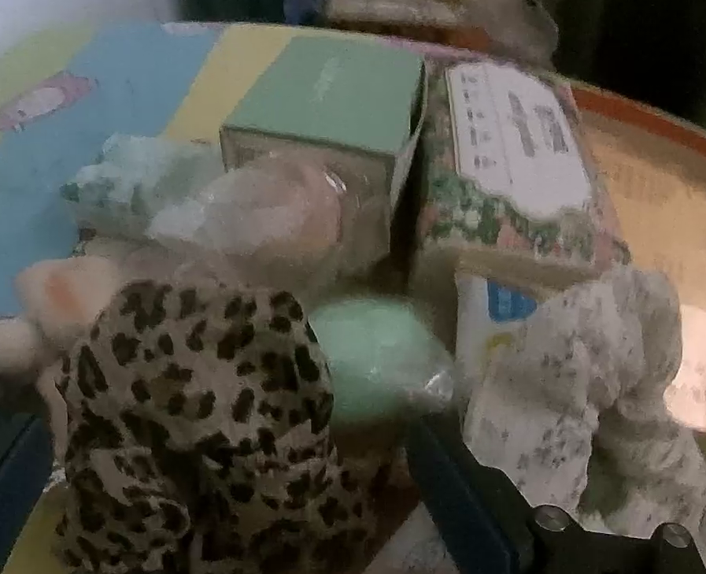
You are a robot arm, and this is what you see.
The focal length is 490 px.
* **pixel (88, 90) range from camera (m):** 0.293
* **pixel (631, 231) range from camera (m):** 0.244
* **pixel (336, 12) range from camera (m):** 0.811
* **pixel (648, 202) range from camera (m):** 0.262
